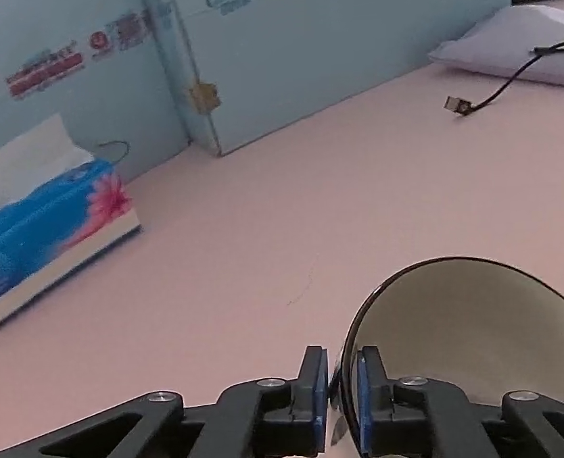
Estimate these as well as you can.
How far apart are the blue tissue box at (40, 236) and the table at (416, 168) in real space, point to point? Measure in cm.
~29.8 cm.
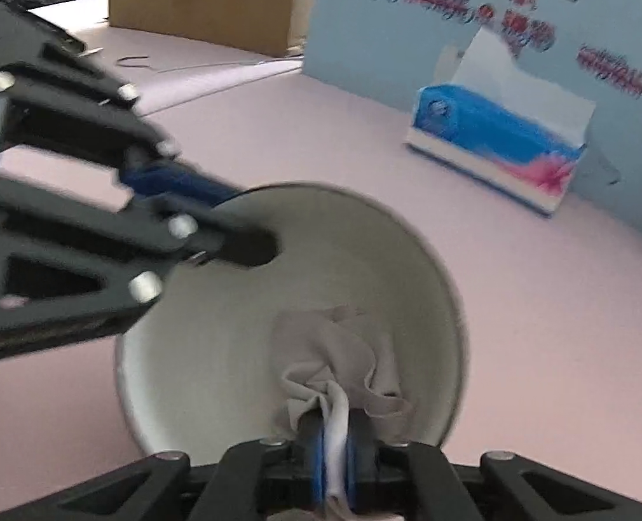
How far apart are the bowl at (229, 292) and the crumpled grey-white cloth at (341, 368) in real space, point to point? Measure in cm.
~4.4 cm.
